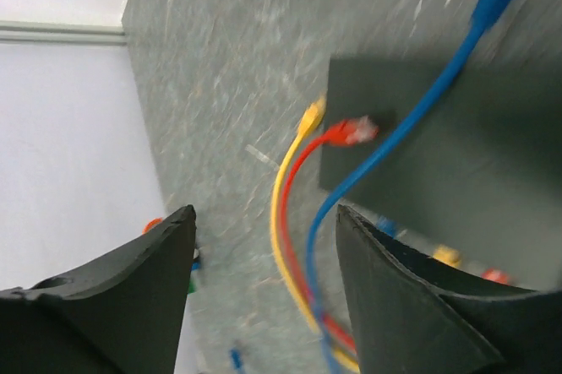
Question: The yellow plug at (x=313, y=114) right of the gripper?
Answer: yes

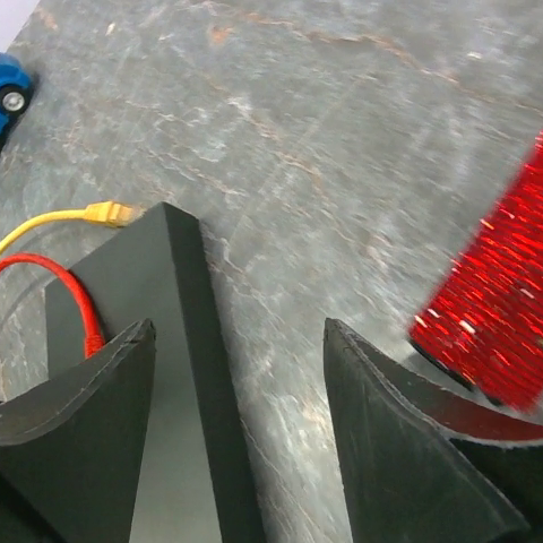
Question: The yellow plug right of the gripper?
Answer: no

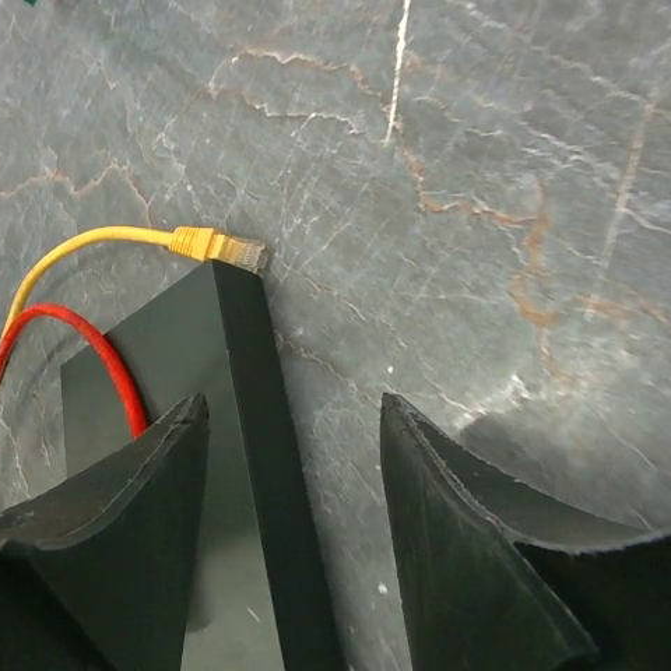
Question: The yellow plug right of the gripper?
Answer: no

